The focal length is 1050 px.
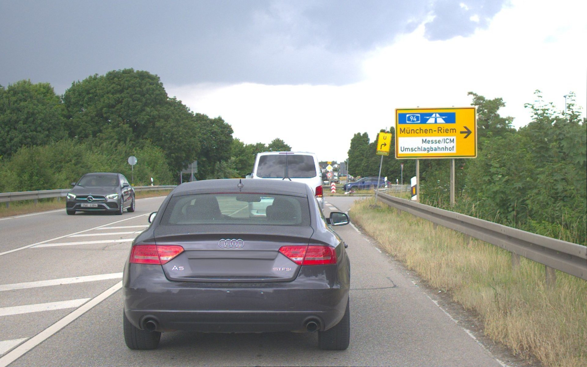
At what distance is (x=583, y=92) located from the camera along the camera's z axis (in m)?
22.1

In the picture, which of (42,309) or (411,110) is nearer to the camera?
(42,309)

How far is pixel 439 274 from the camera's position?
13656 millimetres

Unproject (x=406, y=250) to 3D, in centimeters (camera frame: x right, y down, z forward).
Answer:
(197, 120, 1792)

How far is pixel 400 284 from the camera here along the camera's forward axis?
1373cm

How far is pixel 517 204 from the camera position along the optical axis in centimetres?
2233

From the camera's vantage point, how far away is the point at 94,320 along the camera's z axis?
34.0ft

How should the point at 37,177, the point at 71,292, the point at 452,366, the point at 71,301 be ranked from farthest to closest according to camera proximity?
the point at 37,177 → the point at 71,292 → the point at 71,301 → the point at 452,366

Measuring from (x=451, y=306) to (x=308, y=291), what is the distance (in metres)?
4.25

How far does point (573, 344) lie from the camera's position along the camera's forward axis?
26.2 ft

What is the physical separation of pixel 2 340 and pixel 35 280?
4804 millimetres

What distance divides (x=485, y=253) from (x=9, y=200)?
75.3ft

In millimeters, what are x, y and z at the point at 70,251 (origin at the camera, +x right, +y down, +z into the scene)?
(-3979, 1284, 18830)

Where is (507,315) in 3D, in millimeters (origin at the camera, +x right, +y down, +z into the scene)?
(1985, 1243, 9641)

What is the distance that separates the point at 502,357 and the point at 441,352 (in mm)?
528

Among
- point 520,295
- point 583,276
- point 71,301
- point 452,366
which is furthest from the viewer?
point 71,301

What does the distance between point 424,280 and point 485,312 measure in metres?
3.65

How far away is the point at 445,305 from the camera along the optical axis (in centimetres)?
1155

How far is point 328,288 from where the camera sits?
7584mm

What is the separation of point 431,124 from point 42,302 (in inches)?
812

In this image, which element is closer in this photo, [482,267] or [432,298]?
[432,298]

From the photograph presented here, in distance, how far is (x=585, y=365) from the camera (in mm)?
7121

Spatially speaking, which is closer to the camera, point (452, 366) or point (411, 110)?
point (452, 366)
